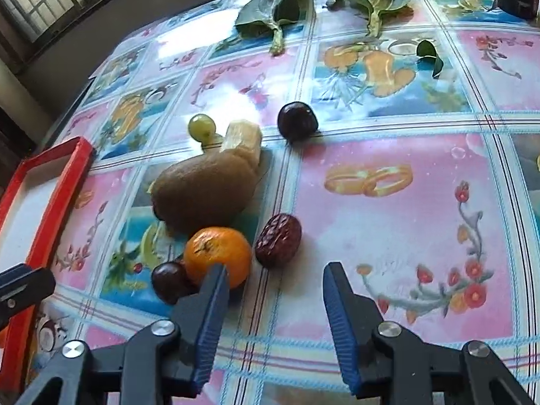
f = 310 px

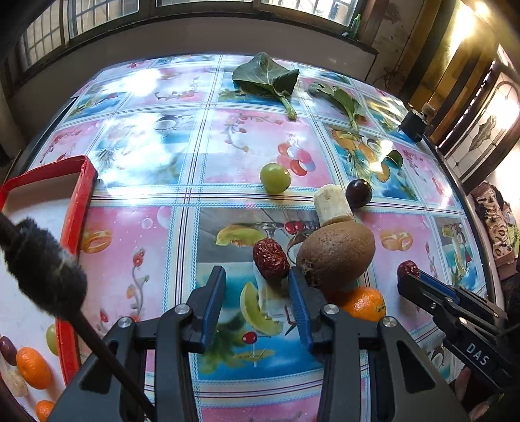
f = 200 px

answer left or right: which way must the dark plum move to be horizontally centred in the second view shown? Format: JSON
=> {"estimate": "left"}
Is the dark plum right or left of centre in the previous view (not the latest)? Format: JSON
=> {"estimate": "left"}
